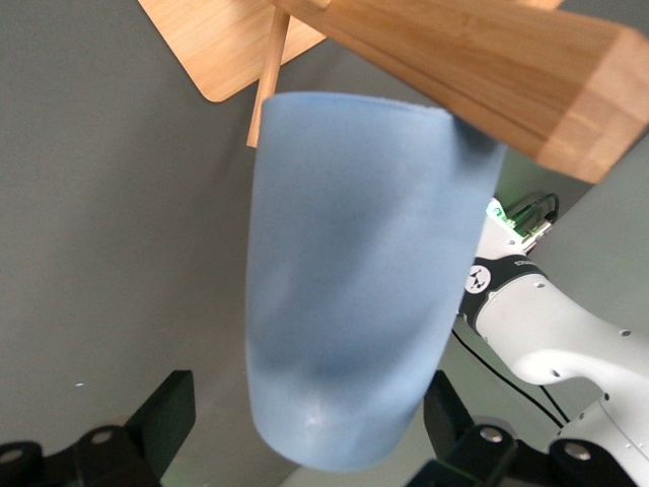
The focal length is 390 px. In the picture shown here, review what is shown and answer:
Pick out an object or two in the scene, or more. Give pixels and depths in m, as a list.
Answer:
- cup (355, 294): 0.100 m

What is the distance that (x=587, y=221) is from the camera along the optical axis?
66.1cm

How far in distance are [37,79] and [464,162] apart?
0.359 m

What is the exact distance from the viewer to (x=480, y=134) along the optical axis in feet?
0.314

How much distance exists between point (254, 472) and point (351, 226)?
93.0 centimetres

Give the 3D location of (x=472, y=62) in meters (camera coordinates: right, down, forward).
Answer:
(0.033, -0.041, 0.088)

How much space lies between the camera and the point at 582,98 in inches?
2.77

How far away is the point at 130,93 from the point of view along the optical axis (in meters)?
0.339

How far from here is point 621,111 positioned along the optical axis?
0.246ft

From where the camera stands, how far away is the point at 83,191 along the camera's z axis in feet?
1.226

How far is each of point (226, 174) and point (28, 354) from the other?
1.067ft

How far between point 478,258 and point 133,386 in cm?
51.2

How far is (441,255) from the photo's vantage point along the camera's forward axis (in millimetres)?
103

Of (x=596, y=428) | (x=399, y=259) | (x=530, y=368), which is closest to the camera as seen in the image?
(x=399, y=259)

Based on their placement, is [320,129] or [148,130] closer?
[320,129]

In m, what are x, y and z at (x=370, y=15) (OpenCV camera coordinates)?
(0.014, -0.074, 0.125)

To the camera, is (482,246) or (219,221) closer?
(219,221)

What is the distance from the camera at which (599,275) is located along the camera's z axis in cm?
64.3
